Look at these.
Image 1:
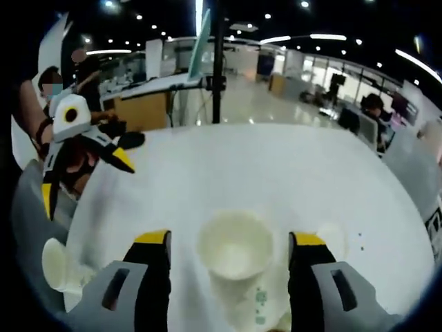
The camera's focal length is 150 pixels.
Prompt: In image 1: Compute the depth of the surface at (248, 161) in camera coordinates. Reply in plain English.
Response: I'd estimate 34.8 centimetres.

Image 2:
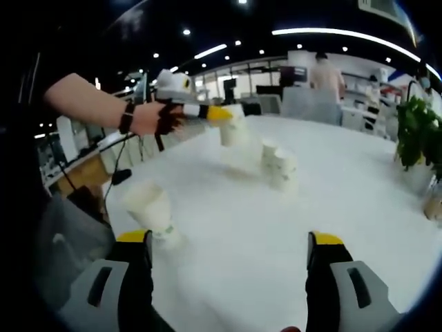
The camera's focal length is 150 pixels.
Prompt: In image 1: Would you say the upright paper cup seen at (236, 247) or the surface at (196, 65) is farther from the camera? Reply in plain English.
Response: The surface at (196, 65), it's more distant.

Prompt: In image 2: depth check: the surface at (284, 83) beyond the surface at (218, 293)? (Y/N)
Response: Y

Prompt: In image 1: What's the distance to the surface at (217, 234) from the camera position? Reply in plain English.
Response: 20.7 centimetres, roughly.

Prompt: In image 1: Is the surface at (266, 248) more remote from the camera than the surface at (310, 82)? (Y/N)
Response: N

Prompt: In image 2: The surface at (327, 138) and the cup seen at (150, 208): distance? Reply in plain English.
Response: My estimate is 74.6 centimetres.

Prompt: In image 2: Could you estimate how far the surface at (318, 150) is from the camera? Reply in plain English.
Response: About 48.5 centimetres from the camera.

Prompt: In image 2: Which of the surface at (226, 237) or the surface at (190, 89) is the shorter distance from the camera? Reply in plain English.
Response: The surface at (226, 237) sits closer.

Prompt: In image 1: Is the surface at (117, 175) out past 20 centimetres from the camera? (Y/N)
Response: Y

